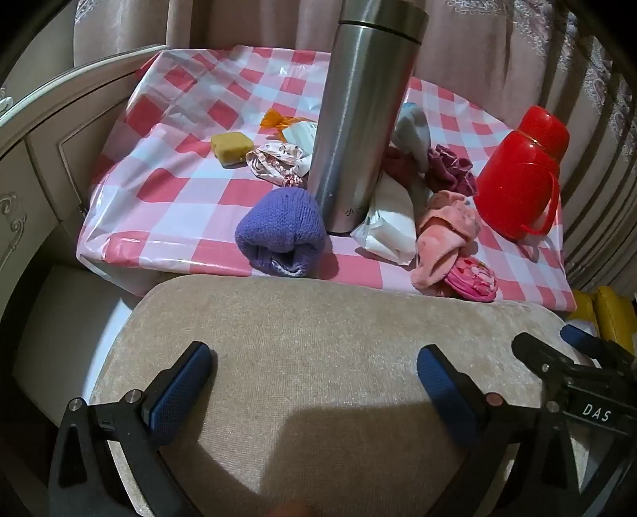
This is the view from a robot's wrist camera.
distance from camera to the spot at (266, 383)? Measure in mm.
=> ~104 mm
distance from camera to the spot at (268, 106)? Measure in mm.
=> ~450 mm
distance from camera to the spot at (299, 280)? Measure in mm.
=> ~173 mm
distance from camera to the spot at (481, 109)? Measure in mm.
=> ~494 mm
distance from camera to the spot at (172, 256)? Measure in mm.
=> ~195 mm
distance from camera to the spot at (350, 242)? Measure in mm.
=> ~238 mm
